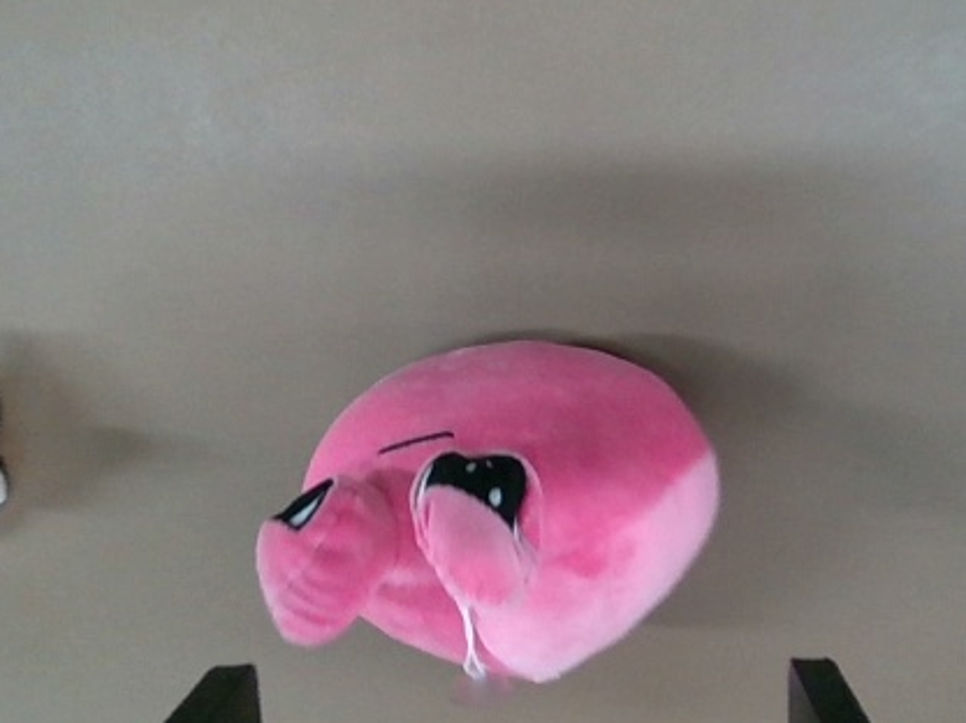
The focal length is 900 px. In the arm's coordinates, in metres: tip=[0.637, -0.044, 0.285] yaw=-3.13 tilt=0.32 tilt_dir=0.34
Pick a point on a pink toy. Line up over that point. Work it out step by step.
Pink toy: pixel (510, 499)
Going straight down, the gripper lands at: (735, 349)
Gap right in the image ≈ -0.053 m
Gap up in the image ≈ -0.019 m
Image right, in the arm's axes = (cos(yaw), sin(yaw)) = (cos(-3.13), sin(-3.13)) = (-1.000, -0.012)
Image up, in the arm's axes = (-sin(yaw), cos(yaw)) = (0.012, -1.000)
Move = gap right * image right + gap up * image up = -0.053 * (-1.000, -0.012) + (-0.019) * (0.012, -1.000) = (0.053, 0.020) m
Goal = tip + move = (0.637, -0.044) + (0.053, 0.020) = (0.690, -0.024) m
Length of the move = sqrt(0.053^2 + 0.020^2) = 0.057 m
Already lined up (within 0.02 m)? 0.057 >= 0.02, so no
